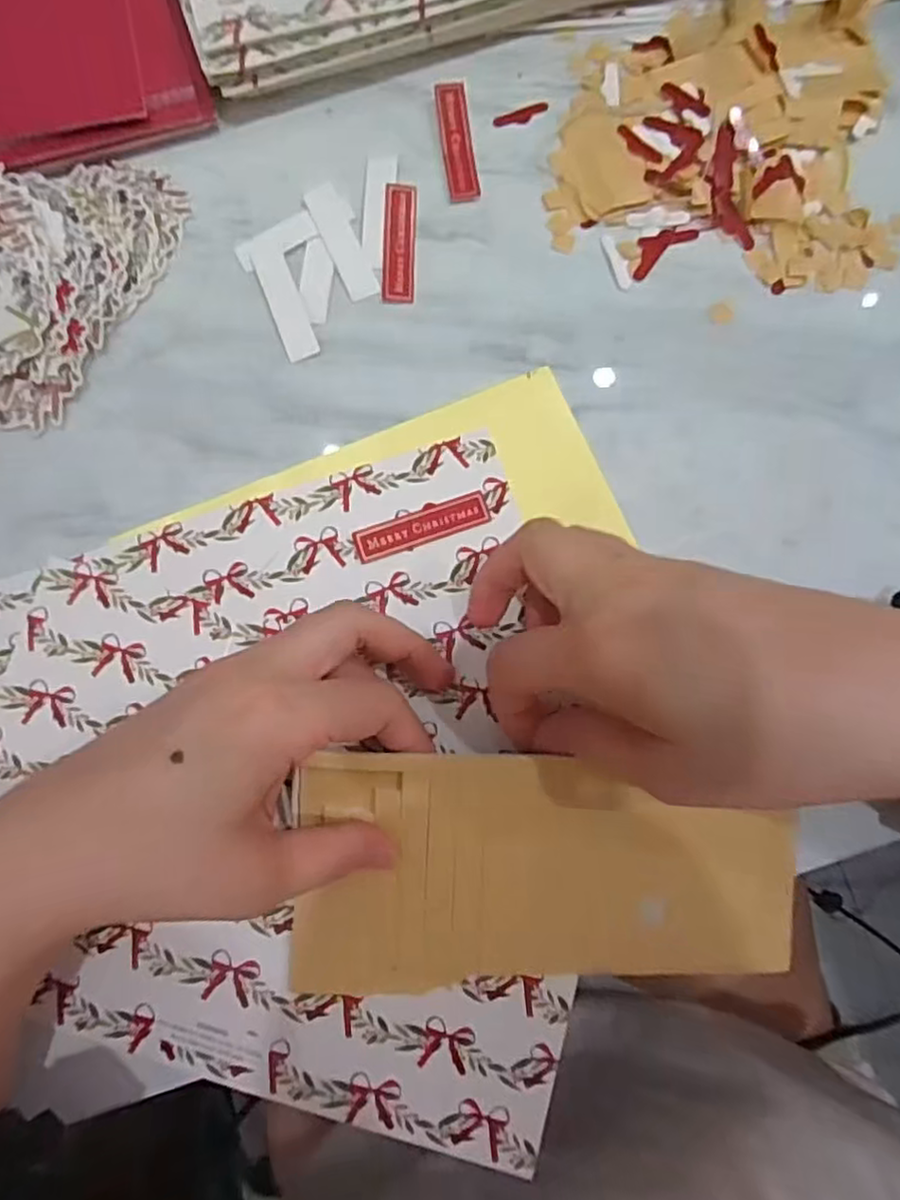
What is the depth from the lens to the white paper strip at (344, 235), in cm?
31.7
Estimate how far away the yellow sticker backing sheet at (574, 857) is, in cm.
25.7
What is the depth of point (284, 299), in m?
0.31
